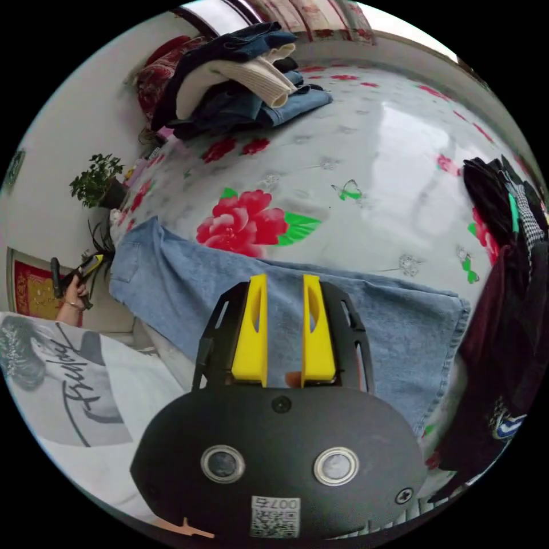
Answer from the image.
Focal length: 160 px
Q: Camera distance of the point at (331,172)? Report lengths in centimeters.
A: The point at (331,172) sits about 22.4 centimeters away.
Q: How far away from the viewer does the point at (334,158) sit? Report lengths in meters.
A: The point at (334,158) sits about 0.229 meters away.
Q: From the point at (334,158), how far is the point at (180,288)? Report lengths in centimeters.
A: Somewhere around 36.5 centimeters.
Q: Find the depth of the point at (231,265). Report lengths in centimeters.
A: Roughly 23.8 centimeters from the viewpoint.
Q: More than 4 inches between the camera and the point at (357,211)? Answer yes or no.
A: Yes.
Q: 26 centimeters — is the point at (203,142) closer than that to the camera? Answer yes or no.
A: No.
